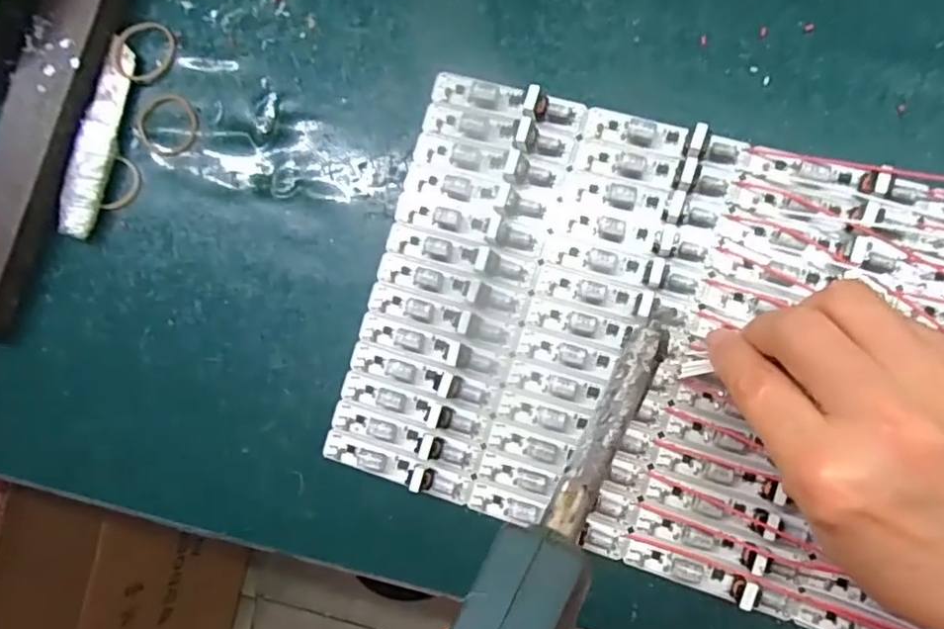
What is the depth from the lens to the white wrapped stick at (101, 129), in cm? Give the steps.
Edge pixels: (126, 44), (69, 236)
Real size across the line of sight ~ 10.2 cm
Size in the image = sqrt((126 - 69)**2 + (236 - 44)**2) = 200 px
Focal length ~ 600 px
Distance from the camera = focal length * real size / size in the image = 600 * 10.2 / 200 = 30.6 cm
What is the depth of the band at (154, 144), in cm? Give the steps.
Edge pixels: (135, 126), (200, 126)
Real size across the line of sight ~ 3.3 cm
Size in the image = 200 - 135 = 65 px
Distance from the camera = focal length * real size / size in the image = 600 * 3.3 / 65 = 30.5 cm
